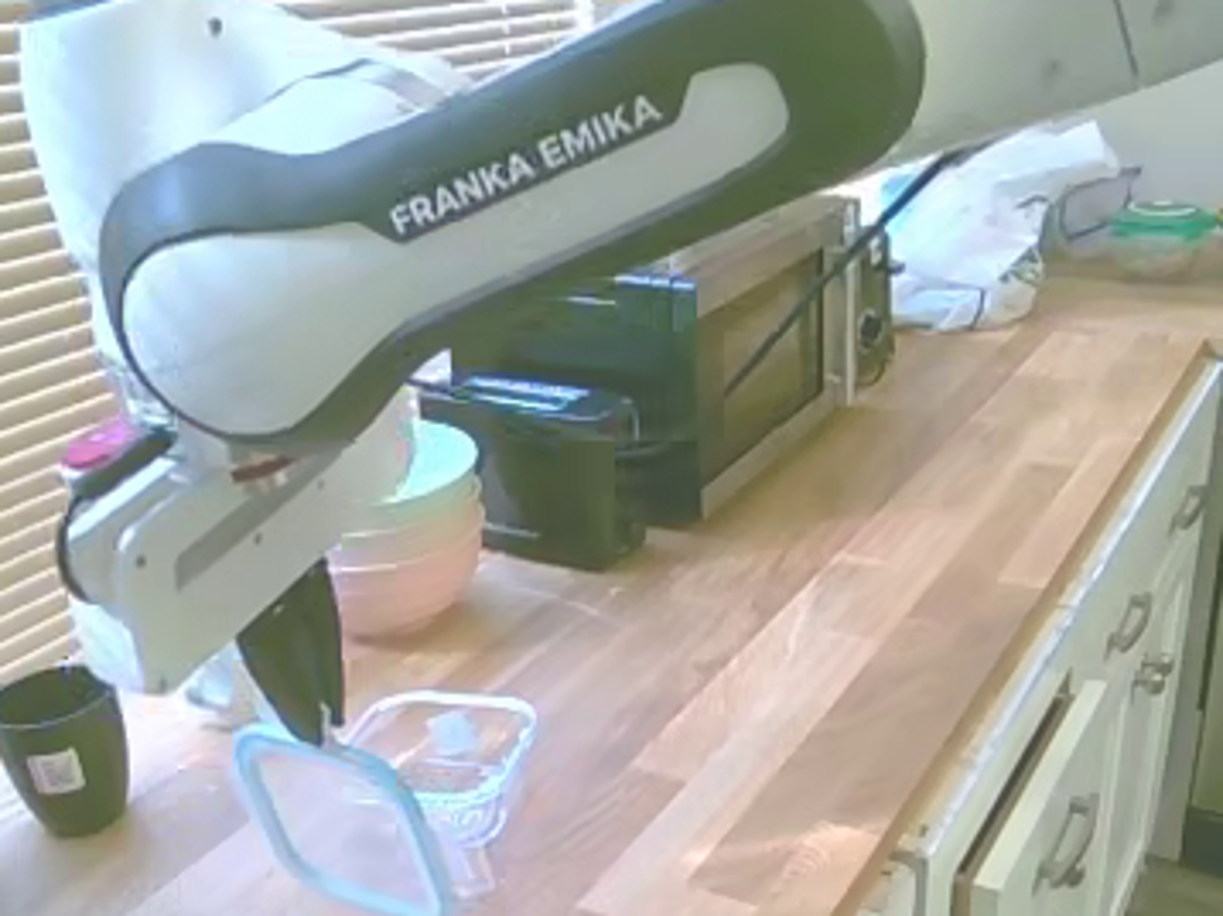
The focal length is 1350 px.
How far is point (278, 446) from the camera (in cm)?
41.9
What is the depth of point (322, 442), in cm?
42.3
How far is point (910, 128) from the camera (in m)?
0.362
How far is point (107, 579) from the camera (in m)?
0.518
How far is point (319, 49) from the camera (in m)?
0.467
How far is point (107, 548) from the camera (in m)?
0.516
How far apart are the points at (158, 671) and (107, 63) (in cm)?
22.9
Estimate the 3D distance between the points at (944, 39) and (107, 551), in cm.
34.9
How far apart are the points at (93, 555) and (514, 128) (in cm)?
26.0
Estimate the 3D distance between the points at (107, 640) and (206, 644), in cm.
4.4
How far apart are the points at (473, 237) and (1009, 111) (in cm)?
15.3
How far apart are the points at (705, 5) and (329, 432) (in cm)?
16.8
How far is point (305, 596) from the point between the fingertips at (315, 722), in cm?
8.0
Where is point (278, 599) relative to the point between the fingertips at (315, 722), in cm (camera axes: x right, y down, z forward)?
-0.2, -6.2, -6.6
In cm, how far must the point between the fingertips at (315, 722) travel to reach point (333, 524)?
11.3
